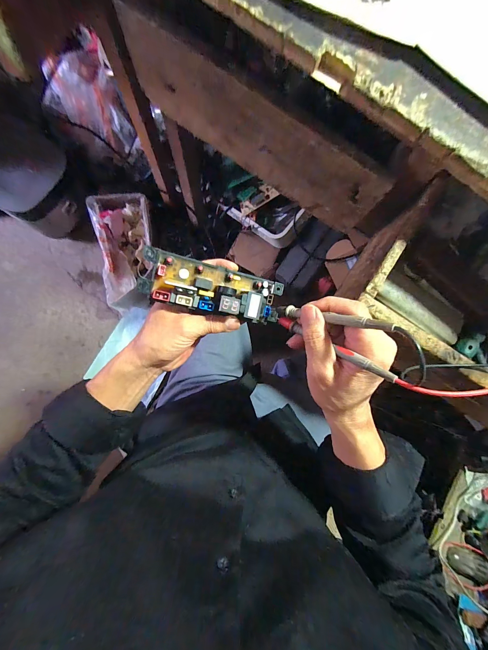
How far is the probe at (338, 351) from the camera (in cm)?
24.6
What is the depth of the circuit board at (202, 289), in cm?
28.8
